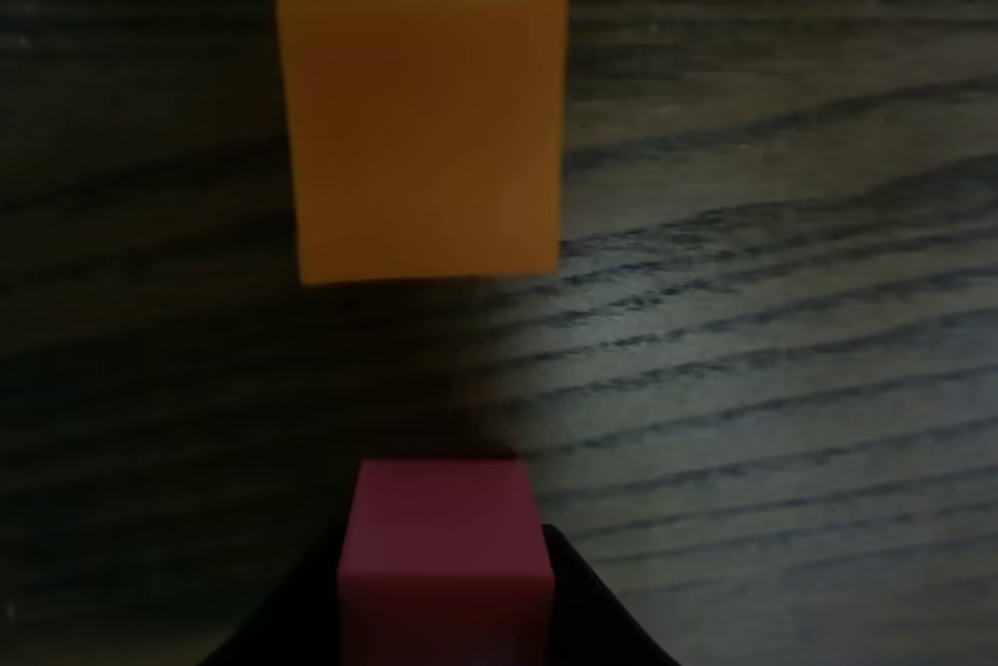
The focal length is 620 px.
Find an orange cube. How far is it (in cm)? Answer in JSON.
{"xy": [421, 73], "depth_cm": 5.4}
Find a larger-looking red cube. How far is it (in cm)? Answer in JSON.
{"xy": [446, 582], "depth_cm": 7.3}
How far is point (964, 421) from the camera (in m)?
0.10
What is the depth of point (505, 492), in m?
0.09
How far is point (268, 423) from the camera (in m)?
0.09
